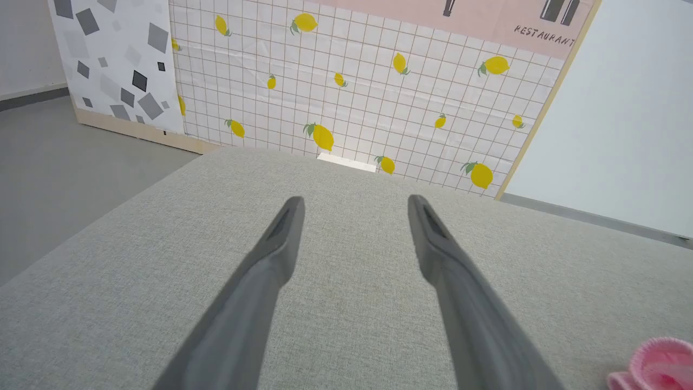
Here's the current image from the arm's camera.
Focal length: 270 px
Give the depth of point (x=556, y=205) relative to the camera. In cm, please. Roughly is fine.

roughly 111 centimeters

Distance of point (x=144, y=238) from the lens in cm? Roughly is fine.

roughly 26 centimeters

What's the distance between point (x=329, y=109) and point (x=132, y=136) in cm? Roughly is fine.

roughly 88 centimeters

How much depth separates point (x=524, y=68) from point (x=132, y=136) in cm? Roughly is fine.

roughly 35 centimeters

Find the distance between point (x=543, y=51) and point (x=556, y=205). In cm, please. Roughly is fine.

roughly 69 centimeters

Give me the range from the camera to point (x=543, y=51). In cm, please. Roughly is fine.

roughly 73 centimeters

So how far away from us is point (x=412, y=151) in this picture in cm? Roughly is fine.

roughly 93 centimeters

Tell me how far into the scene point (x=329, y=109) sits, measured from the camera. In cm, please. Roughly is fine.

roughly 91 centimeters

